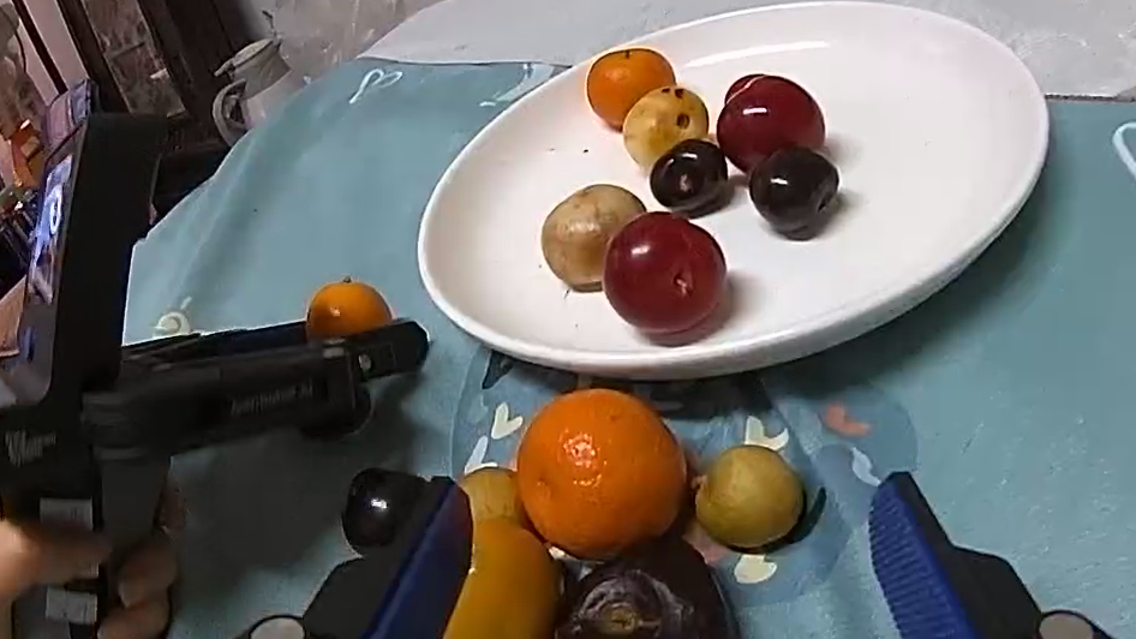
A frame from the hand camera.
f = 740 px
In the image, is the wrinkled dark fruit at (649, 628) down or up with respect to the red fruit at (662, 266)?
down
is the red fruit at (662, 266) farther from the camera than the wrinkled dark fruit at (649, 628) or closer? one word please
farther
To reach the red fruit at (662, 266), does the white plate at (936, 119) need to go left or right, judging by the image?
left
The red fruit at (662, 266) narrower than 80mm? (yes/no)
yes
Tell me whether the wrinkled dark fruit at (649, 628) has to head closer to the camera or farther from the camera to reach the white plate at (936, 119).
farther
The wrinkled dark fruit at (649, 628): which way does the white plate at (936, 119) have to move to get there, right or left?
left
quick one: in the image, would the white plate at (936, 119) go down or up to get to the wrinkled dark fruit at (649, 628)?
down
